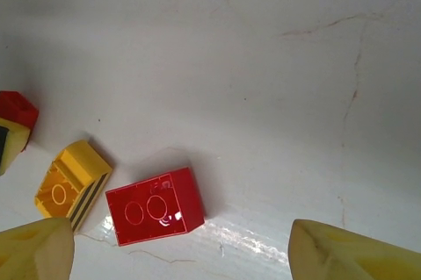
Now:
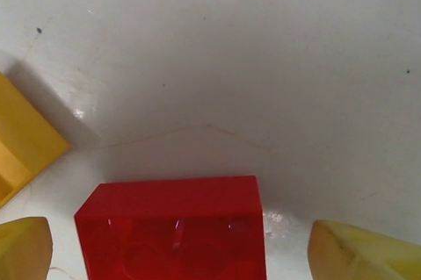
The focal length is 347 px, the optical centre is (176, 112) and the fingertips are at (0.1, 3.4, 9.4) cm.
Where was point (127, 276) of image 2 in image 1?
[129, 222]
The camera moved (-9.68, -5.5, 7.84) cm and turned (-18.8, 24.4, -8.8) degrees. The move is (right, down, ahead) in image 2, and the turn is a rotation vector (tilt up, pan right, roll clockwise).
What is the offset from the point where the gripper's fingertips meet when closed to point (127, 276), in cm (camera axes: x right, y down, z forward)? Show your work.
In image 1: (129, 222)
Lens distortion: small
Without the rotation = (129, 222) rotated by (18.8, -24.4, 8.8) degrees = (-46, 90)
Shift in y = 90 - 276 = -186 px
Pixels from centre = 90 - 112 = -22 px
Depth = (focal length · move down - pixels from centre · move ahead) / shift = (347 · (-5.5) - (-22) · 7.84) / (-186) = (-1908.5 - (-172.48)) / (-186) = -1736.02 / (-186) = 9.3 cm
Right of the camera = (x - centre x) · depth / focal length = (127 - 176) · 9.3 / 347 = -1.3 cm
Down from the camera = (y - centre y) · depth / focal length = (276 - 112) · 9.3 / 347 = 4.4 cm
Offset = (right, down, depth) - fingertips = (-1.3, 4.4, 9.3) - (0.1, 3.4, 9.4) = (-1.4, 1.0, -0.1) cm
If I closed now, would that point be between the fingertips? yes
